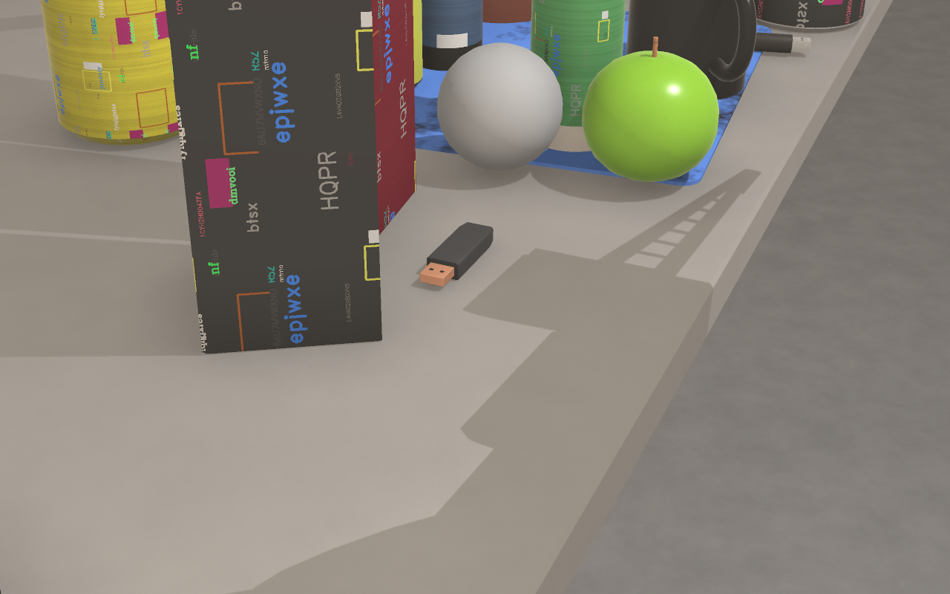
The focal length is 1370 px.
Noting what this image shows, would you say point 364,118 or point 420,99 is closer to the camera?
point 364,118

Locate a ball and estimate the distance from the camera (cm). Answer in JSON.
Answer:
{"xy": [499, 106], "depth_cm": 69.3}

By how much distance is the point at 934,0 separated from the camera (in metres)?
3.500

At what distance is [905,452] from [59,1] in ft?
4.457

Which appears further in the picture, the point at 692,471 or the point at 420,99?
the point at 692,471

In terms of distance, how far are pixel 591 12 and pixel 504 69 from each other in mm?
62

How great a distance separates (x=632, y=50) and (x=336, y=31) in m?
0.357

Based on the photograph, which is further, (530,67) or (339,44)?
(530,67)

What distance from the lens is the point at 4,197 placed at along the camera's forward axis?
2.320ft

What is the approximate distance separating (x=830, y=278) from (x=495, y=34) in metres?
1.384

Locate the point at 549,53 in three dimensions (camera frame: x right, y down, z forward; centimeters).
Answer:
(4.0, -13.1, 73.6)

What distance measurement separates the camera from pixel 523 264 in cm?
64.6

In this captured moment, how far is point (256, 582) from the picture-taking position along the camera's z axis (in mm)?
450

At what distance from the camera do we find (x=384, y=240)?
668 millimetres

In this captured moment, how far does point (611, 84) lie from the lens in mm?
694

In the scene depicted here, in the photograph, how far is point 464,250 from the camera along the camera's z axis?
0.638m

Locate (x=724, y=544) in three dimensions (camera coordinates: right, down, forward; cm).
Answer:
(29.4, 29.2, 161.4)

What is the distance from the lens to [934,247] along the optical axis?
7.510ft

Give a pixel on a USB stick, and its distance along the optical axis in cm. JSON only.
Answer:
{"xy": [457, 254], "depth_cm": 63.5}
